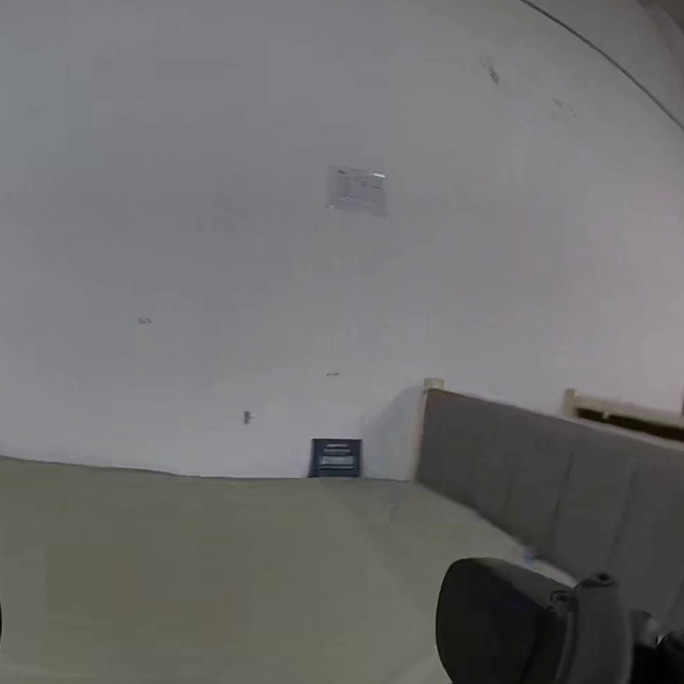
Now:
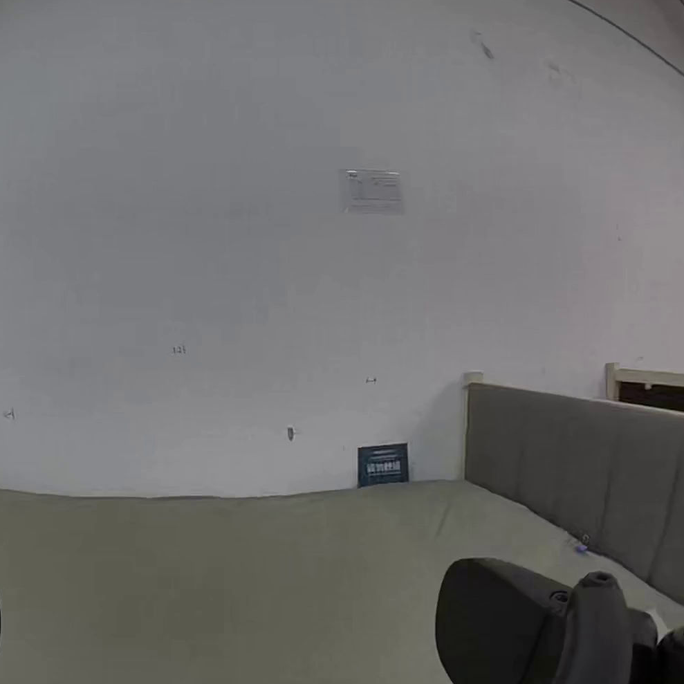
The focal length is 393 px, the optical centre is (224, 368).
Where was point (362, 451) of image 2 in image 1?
[316, 443]
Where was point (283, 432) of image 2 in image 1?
[239, 417]
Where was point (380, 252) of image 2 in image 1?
[357, 250]
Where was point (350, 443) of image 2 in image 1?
[305, 434]
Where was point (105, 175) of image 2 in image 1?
[94, 139]
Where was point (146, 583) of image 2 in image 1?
[89, 549]
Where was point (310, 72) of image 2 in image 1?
[313, 66]
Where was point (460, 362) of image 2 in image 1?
[421, 367]
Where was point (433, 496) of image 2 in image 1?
[383, 494]
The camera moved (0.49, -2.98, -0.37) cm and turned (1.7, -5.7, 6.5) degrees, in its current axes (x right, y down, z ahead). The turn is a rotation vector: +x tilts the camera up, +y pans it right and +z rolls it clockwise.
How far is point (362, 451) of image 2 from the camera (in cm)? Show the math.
Match in image 1: (316, 443)
Lens distortion: too large to triangulate
Estimated depth ≈ 123.2 cm
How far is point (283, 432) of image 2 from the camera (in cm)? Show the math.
Match in image 1: (239, 417)
Lens distortion: small
Without the rotation = (239, 417) rotated by (-1.7, 5.7, -6.5) degrees = (285, 425)
Disparity in y = 425 - 432 = -7 px, too small to triangulate
Estimated depth ≈ 124.2 cm
